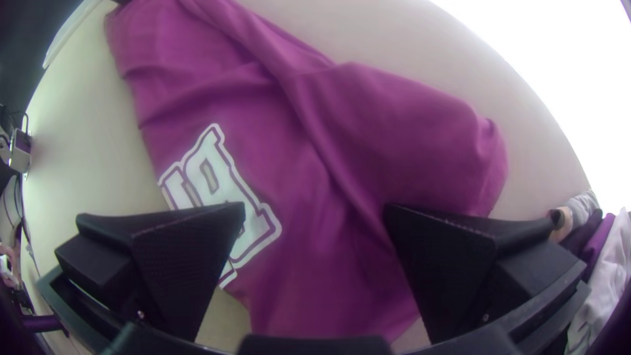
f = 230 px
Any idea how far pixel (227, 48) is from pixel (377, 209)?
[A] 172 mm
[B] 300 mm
[A] 172 mm

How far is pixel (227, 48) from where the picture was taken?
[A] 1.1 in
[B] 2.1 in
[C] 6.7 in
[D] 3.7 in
[C] 6.7 in

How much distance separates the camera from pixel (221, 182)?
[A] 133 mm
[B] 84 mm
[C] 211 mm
[A] 133 mm

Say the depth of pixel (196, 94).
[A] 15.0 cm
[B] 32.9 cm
[A] 15.0 cm

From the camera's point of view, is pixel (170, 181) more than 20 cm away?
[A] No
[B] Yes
[A] No

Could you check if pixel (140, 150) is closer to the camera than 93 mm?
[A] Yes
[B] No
[B] No

